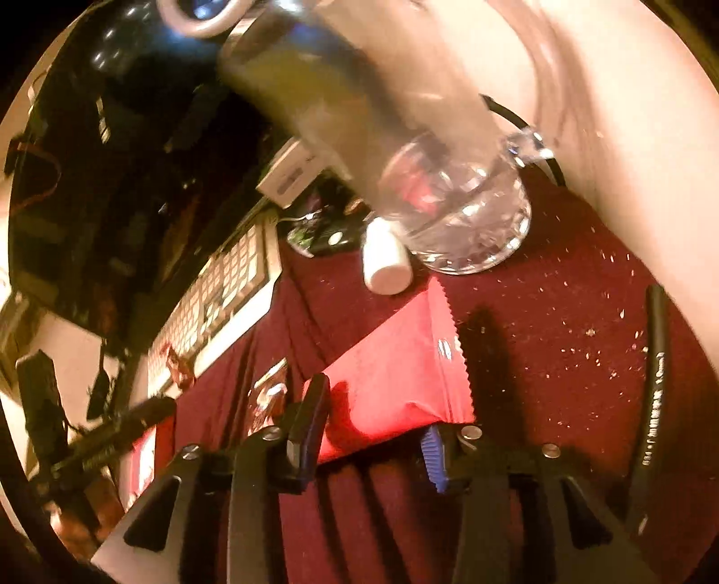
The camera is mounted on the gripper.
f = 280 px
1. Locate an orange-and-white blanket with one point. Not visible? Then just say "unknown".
unknown
2. What depth does the camera see the red snack packet located at (396, 382) at? Give it in centimeters. Not visible? Then just say "unknown".
Looks like 9.9 cm.
3. Find a white bottle. Give the pixel, then the depth in centimeters. Not visible? Then just say "unknown".
(386, 265), 14.7 cm
4. Please tell me the depth of pixel (341, 521) as seen from the camera. Give it in centimeters.
11.3 cm from the camera.
5. Find the depth of pixel (164, 331). Give it in centimeters.
It's about 42.5 cm away.
